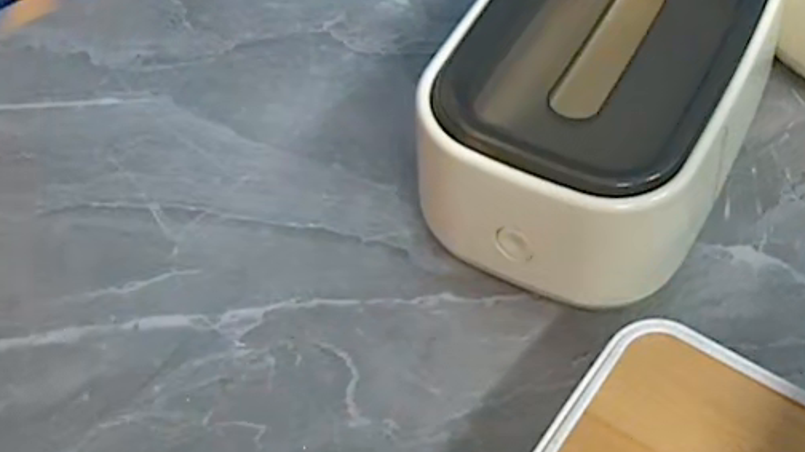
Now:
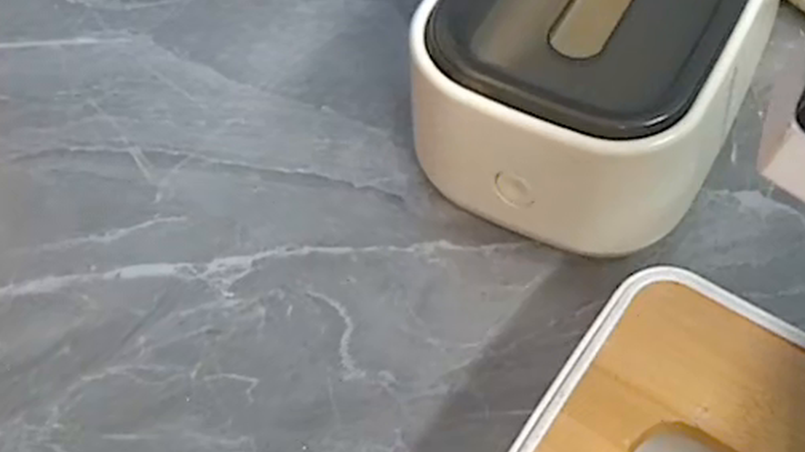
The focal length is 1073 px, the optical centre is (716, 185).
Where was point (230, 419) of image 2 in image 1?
out of view
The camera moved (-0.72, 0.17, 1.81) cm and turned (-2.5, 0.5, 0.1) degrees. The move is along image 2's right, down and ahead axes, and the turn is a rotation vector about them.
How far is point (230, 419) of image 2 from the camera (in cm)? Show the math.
Same point in image 1: out of view, so can't triangulate
Estimated depth ≈ 37.2 cm
